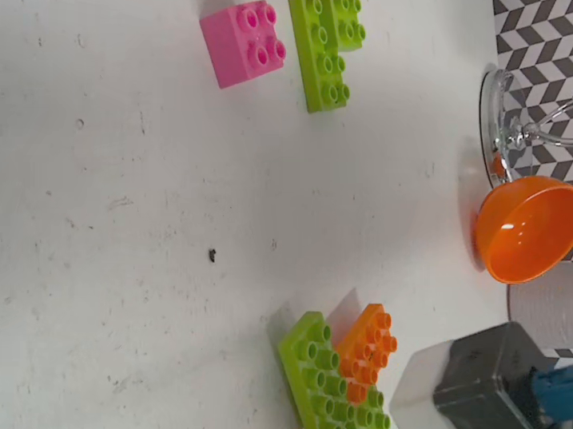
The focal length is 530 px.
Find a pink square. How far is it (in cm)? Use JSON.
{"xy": [247, 53], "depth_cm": 25.4}
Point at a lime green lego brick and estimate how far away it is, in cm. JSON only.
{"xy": [311, 363], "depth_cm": 28.2}
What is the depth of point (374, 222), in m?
0.384
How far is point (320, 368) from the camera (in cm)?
28.3
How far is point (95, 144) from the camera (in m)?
0.207
